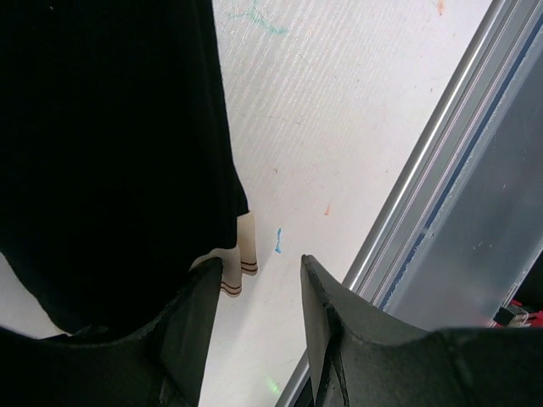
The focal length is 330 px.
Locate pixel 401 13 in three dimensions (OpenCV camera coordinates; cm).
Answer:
(6.3, -9.8, 16.7)

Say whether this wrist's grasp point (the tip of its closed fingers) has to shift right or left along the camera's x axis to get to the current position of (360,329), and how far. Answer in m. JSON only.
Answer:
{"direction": "right", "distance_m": 0.026}

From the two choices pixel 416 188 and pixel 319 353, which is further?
pixel 416 188

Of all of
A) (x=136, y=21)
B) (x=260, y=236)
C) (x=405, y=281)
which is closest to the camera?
(x=136, y=21)

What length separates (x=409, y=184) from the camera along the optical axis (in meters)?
0.237

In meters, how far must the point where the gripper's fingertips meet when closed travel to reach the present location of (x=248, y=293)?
0.044

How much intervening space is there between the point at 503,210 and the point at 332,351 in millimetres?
398

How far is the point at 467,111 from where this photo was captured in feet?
0.804

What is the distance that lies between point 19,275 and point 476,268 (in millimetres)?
453

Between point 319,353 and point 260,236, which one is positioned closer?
point 319,353

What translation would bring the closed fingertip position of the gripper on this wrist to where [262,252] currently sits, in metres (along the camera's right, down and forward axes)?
(0.000, 0.000, 0.029)

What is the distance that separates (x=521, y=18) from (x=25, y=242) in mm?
319

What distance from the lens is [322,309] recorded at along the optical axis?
8.7cm

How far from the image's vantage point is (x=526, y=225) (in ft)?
1.504

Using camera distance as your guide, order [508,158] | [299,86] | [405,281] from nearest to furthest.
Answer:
[299,86], [405,281], [508,158]

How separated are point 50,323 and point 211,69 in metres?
0.111

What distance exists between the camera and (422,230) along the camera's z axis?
275mm

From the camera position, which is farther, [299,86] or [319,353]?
[299,86]

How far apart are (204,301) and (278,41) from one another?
105mm

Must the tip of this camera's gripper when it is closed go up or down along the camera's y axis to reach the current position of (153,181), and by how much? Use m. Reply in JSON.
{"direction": "up", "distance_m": 0.032}

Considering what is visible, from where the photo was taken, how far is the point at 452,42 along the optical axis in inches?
7.96

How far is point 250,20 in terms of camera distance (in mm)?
122

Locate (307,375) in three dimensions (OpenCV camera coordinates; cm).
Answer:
(2.4, 13.5, 26.3)

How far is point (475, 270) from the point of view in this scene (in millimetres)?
409

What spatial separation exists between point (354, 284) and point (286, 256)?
0.275 feet

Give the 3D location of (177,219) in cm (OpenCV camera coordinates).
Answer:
(-3.5, 0.5, 11.6)

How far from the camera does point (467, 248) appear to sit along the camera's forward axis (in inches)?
14.12
